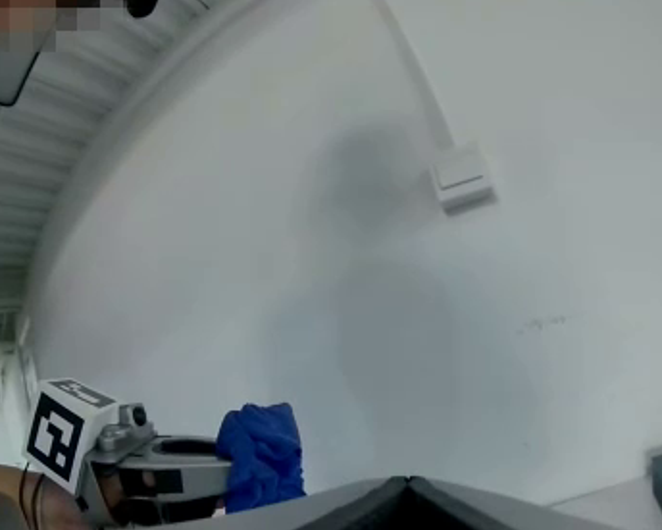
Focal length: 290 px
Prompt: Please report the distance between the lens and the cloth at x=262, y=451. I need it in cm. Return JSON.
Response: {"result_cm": 19.9}

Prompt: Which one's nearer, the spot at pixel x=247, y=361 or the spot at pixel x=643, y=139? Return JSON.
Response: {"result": "spot at pixel x=643, y=139"}

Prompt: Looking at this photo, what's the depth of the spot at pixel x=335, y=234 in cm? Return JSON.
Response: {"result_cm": 56.3}

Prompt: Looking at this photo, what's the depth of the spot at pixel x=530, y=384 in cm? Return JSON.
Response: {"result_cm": 34.9}

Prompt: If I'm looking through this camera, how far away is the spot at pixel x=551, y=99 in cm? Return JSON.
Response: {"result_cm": 41.2}

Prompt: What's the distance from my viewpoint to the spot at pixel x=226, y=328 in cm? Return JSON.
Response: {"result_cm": 67.4}

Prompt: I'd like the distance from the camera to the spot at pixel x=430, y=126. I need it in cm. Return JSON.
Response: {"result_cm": 50.9}

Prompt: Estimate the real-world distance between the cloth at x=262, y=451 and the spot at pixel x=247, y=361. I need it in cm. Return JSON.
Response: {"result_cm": 45.5}

